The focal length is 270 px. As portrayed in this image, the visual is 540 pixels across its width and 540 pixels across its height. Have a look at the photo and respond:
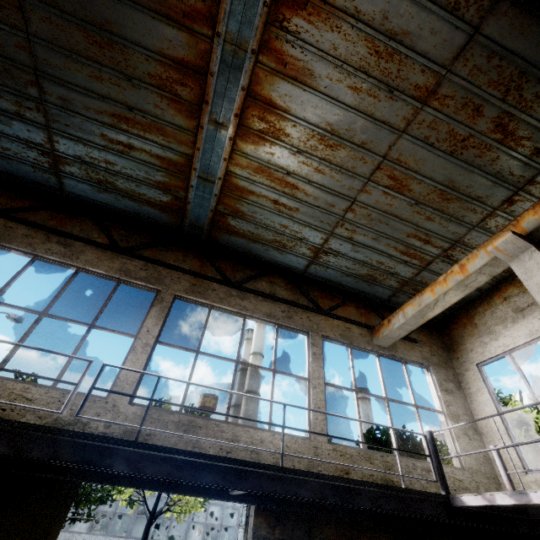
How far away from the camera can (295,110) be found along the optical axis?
547cm

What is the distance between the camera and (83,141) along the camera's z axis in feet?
20.6

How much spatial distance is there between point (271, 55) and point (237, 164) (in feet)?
7.20

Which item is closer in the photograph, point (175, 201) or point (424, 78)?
point (424, 78)

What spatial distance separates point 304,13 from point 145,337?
666cm

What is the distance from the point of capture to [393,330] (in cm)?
745

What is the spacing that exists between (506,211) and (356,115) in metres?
4.46

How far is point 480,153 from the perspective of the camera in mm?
5672

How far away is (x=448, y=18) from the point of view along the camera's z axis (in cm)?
431

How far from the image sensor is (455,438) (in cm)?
696

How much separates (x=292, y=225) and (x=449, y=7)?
4.87 meters

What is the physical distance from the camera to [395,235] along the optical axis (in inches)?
290

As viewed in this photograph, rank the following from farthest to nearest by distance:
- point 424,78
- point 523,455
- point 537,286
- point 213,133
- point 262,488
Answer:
1. point 523,455
2. point 213,133
3. point 424,78
4. point 537,286
5. point 262,488

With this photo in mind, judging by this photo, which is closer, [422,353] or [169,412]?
[169,412]

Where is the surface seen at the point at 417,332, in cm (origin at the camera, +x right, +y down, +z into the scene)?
(495, 209, 908)

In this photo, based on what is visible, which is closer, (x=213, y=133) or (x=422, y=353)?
(x=213, y=133)

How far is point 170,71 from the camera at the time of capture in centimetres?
518

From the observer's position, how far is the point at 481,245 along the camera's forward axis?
5.70 meters

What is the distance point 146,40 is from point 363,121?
4308mm

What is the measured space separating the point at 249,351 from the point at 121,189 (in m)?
47.7

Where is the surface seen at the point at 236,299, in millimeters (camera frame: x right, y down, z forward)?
(-898, 807, 7273)

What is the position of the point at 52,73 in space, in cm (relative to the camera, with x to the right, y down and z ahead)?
(-429, -387, 533)

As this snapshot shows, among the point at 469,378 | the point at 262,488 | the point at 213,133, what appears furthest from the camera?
the point at 469,378
